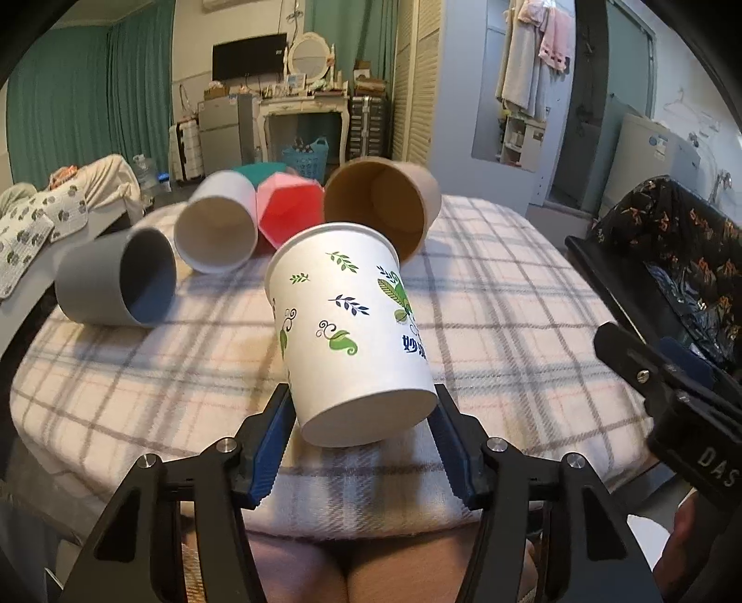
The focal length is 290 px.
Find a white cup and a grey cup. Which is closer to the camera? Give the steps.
White cup: pixel (348, 336), depth ~ 9.3 cm
Grey cup: pixel (117, 279), depth ~ 12.5 cm
Compare the depths: 9.3 < 12.5
Answer: white cup
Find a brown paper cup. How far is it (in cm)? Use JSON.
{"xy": [393, 197], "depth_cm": 25.8}
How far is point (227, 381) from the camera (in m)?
0.143
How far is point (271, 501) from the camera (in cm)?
9.9
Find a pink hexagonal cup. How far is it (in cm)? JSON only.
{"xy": [290, 202], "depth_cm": 21.3}
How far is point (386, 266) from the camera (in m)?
0.118
